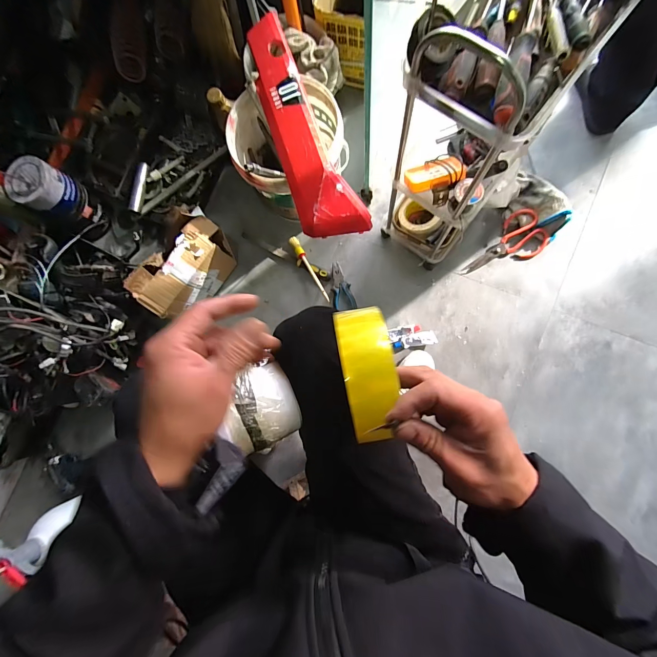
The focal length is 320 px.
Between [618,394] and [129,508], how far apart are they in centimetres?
104.9

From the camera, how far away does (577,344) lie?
2.742ft

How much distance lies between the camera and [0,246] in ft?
3.16

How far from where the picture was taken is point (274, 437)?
42.4 centimetres

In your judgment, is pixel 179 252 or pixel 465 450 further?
pixel 179 252

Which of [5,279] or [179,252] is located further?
[5,279]

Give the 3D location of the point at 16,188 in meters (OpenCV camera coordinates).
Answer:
(-0.804, -0.360, 0.837)

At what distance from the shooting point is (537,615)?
21.6 cm

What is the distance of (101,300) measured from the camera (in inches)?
35.53

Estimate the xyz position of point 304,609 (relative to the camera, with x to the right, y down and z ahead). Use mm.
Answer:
(-17, 200, 231)

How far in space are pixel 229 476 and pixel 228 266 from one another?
73.7 cm

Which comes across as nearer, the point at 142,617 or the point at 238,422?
the point at 142,617

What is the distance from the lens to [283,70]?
72.8 centimetres

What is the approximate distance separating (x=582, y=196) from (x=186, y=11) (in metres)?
1.18

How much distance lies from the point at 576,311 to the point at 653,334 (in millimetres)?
194

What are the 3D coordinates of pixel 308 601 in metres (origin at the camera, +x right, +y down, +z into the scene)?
(-0.015, 0.201, 0.239)

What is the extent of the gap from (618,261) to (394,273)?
57.4cm

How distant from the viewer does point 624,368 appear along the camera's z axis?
32.39 inches

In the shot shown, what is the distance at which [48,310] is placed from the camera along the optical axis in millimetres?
861

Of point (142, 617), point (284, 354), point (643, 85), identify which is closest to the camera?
point (142, 617)

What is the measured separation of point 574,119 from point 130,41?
4.051 feet

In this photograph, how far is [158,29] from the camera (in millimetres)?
900

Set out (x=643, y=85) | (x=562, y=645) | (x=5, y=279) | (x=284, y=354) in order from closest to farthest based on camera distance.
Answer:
(x=562, y=645) → (x=284, y=354) → (x=643, y=85) → (x=5, y=279)
